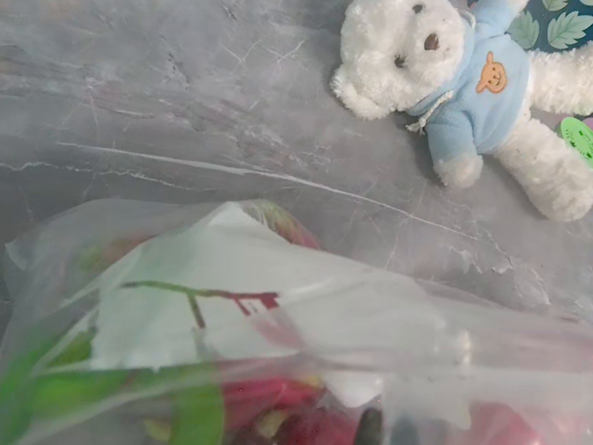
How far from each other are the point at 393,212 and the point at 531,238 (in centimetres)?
16.7

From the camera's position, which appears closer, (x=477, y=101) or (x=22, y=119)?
(x=22, y=119)

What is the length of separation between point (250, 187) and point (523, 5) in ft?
1.062

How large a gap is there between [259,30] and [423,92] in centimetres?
17.2

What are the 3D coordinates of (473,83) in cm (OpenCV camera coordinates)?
(16.8, -12.4, 38.6)

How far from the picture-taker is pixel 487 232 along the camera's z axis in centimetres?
41.4

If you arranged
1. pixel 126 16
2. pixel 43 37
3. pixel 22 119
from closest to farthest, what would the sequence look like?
pixel 22 119 → pixel 43 37 → pixel 126 16

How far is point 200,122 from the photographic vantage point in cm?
37.3

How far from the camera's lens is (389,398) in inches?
4.70

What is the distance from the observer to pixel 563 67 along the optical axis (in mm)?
410

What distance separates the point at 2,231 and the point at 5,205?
0.016 m

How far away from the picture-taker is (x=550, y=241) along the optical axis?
17.12 inches

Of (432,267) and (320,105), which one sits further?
(320,105)

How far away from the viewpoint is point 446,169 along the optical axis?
401mm

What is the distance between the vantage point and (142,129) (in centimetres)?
35.5

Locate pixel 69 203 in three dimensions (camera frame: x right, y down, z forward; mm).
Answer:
(-137, -13, 317)

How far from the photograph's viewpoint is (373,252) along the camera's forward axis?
1.203 feet

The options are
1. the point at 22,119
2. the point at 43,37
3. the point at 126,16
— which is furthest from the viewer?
the point at 126,16

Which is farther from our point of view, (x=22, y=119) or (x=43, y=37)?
(x=43, y=37)

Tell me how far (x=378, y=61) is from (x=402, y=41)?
0.027 m

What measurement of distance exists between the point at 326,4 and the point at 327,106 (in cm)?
14.5

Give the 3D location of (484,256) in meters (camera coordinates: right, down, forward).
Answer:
(0.181, 0.032, 0.399)

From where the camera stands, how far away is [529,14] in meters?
0.587
